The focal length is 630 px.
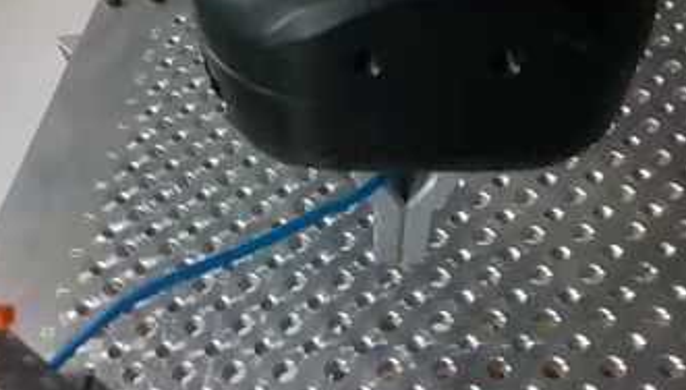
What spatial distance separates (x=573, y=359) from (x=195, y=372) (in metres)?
0.14

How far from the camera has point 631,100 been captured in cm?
30.7

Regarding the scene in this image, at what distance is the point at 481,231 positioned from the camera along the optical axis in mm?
272

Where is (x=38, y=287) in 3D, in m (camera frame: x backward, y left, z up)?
(-0.284, 0.136, -0.041)

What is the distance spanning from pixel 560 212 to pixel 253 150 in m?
0.15

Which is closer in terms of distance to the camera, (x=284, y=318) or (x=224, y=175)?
(x=284, y=318)

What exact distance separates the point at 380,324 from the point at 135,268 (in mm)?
114

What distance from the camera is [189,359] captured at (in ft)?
0.82

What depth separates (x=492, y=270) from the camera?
25.9cm

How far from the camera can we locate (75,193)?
317 mm

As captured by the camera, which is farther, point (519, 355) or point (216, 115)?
point (216, 115)

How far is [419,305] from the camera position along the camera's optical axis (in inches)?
9.95

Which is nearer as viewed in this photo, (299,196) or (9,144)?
(299,196)

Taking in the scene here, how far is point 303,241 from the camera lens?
11.12 inches

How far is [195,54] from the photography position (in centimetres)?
37.5

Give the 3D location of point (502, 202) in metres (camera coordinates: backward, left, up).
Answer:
(-0.279, -0.071, -0.003)

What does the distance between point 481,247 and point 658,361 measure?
0.255 feet
